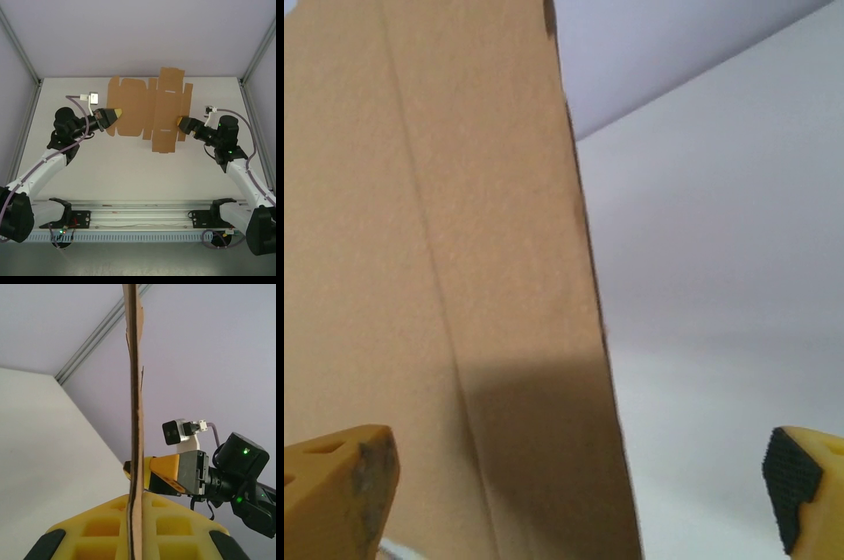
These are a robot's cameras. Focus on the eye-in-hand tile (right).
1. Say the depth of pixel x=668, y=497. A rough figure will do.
0.32 metres
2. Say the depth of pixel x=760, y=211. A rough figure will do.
0.37 metres
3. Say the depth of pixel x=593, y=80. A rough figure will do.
0.62 metres
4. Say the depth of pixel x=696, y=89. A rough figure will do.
0.53 metres
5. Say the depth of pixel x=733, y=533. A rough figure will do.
0.27 metres
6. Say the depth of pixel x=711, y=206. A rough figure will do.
0.42 metres
